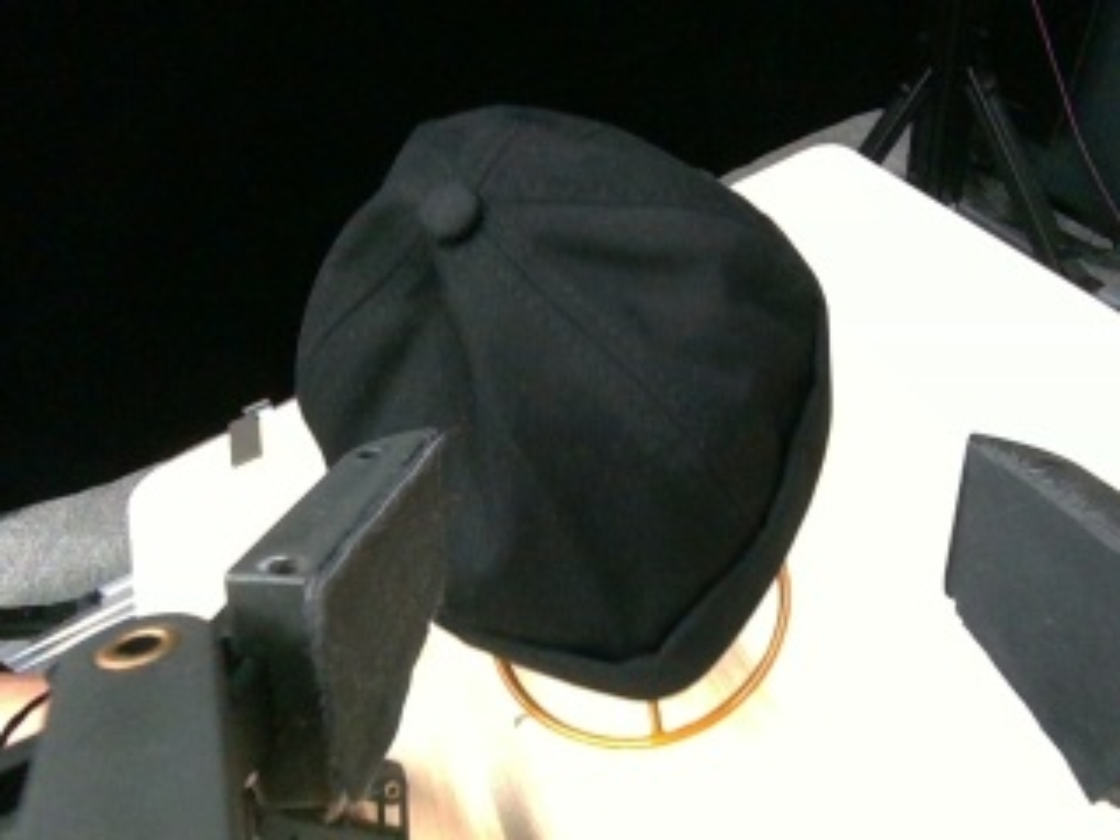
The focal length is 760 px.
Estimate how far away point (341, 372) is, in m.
0.233
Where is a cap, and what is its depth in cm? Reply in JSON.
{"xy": [582, 369], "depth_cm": 19.3}
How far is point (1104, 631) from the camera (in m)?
0.074
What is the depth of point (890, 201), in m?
0.569
